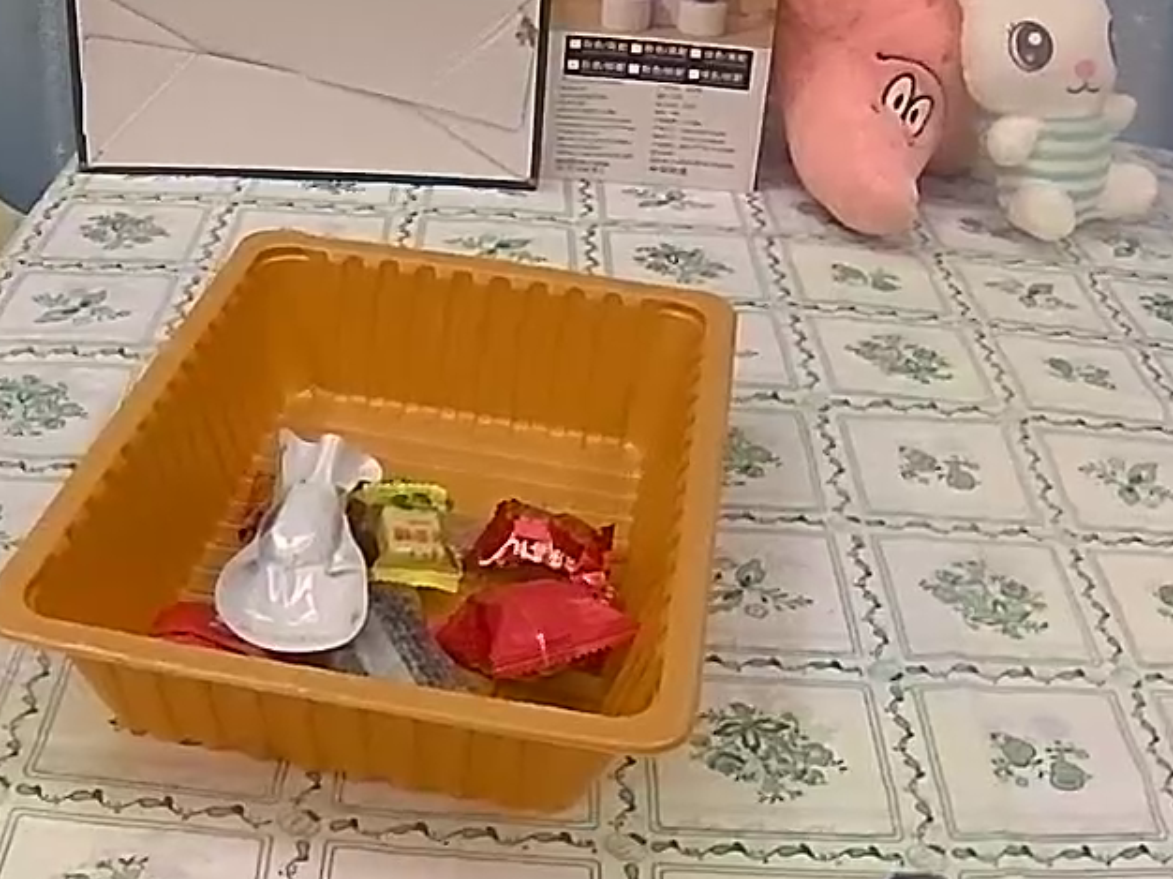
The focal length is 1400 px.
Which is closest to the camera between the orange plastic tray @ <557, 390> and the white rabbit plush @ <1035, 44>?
The orange plastic tray
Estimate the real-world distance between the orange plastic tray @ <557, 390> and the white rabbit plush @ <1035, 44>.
394 millimeters
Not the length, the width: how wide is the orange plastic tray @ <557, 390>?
211 millimeters
